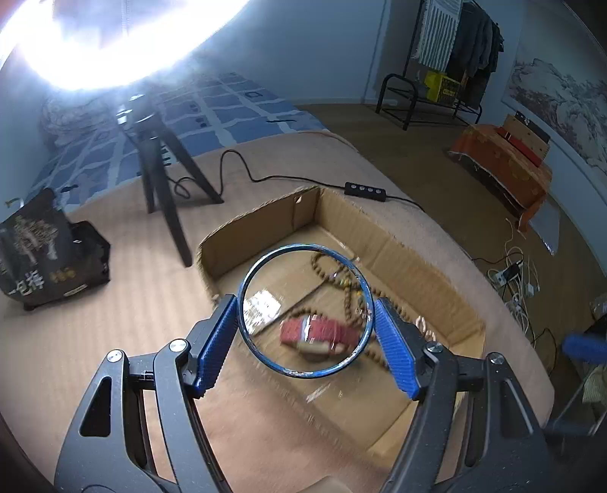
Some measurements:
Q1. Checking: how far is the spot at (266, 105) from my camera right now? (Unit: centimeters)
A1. That's 65.9 cm.

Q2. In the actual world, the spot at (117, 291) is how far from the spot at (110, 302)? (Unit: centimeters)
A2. It comes to 1.8 cm.

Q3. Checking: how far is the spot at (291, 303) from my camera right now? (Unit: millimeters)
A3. Around 234 mm.

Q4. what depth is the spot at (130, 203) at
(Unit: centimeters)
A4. It's roughly 31.3 cm from the lens.

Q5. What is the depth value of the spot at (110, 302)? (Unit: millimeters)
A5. Looks like 206 mm.

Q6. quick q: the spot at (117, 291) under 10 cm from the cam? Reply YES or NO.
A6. NO

